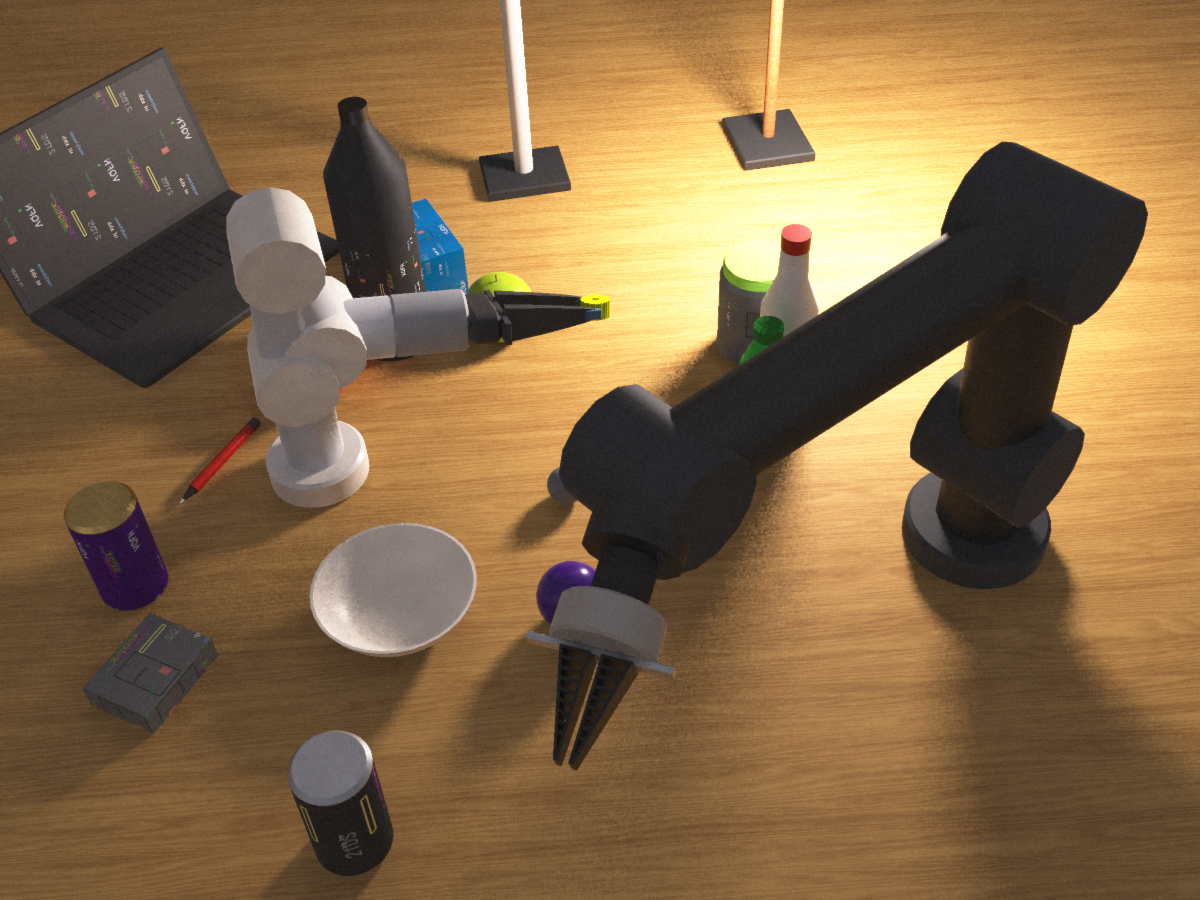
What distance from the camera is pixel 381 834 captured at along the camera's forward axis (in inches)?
41.98

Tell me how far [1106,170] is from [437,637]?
3.731ft

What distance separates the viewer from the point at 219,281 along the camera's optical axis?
64.22 inches

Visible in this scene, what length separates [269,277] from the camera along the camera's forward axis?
1.17m

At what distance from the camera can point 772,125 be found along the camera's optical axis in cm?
180.2

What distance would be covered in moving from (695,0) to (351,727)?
4.646 ft

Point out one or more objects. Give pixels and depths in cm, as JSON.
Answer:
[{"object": "bowl", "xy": [393, 589], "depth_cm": 128.8}, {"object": "can", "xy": [116, 545], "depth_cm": 121.7}]

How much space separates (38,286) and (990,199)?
3.753ft

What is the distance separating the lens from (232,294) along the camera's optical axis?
1612 mm

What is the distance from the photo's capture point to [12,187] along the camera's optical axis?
1552 mm

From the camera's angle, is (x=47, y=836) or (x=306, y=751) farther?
(x=47, y=836)

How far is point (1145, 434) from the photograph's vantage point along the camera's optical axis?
1410 mm

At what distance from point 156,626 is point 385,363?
43.2 centimetres

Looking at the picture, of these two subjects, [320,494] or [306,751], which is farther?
[320,494]

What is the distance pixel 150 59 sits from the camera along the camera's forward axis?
5.426 feet

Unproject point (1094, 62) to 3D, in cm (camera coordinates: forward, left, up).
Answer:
(195.7, -73.5, 57.6)

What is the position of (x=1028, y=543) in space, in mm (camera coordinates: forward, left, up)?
(1263, -411, -90)

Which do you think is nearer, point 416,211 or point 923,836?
point 923,836
